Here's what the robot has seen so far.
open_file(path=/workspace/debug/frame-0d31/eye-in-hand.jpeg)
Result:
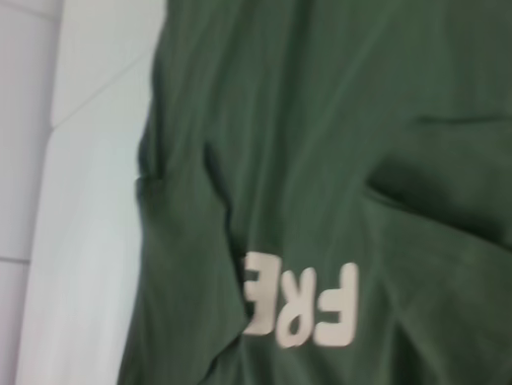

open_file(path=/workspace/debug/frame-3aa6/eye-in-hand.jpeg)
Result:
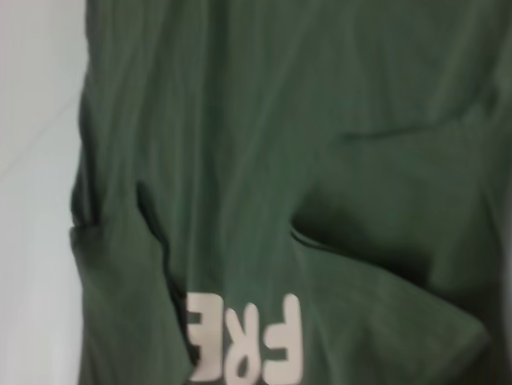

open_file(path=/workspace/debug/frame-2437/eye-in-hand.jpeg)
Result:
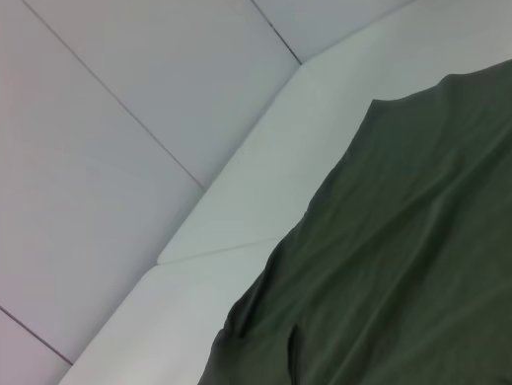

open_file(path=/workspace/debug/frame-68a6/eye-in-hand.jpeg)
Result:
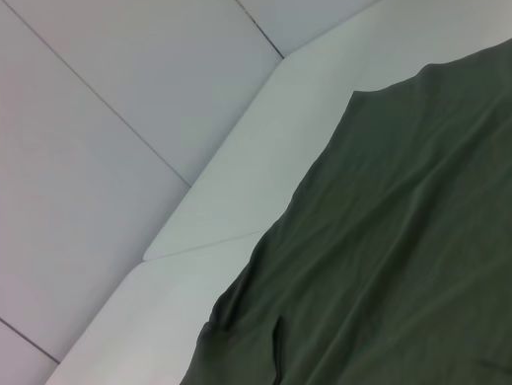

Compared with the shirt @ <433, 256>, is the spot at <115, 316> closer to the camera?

No.

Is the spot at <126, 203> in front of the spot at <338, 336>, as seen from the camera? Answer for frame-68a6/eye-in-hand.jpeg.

No.

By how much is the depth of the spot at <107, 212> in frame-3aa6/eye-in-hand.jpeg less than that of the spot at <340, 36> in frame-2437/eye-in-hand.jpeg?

0.716 m.

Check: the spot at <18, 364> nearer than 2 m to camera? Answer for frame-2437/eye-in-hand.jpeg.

Yes.

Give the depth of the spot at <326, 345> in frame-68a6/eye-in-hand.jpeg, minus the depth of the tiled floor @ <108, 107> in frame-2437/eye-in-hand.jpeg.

-0.585 m.

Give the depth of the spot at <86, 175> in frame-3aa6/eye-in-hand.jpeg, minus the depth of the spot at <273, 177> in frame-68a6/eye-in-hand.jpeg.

-0.301 m.

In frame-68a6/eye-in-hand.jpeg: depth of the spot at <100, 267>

Roughly 1.022 m.

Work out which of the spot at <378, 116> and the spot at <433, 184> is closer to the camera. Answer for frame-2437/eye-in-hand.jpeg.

The spot at <433, 184>.

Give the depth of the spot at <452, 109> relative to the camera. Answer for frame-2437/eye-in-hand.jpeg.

Roughly 0.668 m.

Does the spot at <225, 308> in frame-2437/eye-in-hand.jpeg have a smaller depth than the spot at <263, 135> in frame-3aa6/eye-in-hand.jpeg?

No.

